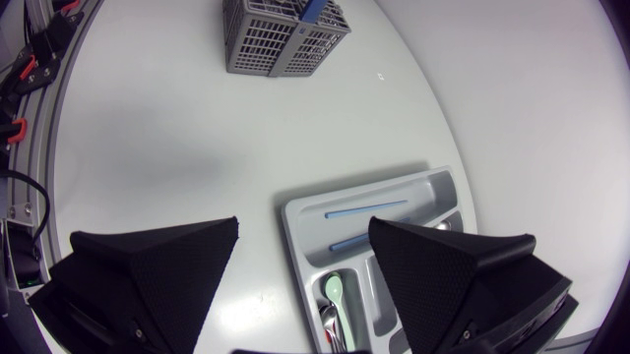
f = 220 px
Could you check which is nearer to the camera, the point at (229, 330) or the green spoon @ (335, 289)?
Answer:
point at (229, 330)
Find the depth of the basket @ (281, 39). In cm, please. Digits only.
Answer:
24.8
What's the distance to the point at (156, 80) from the camera position in cm? Digits only.
Answer:
24.0
Could you estimate how far the point at (145, 223) is from the camera in cm? Digits only.
Answer:
19.1
